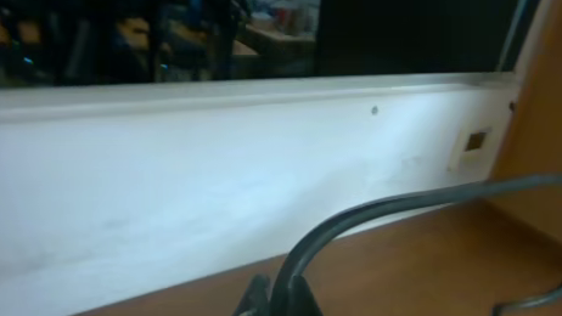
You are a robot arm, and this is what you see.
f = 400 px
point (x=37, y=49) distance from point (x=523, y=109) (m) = 1.194
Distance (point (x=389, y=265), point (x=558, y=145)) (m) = 0.599
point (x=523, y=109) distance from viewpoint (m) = 1.128
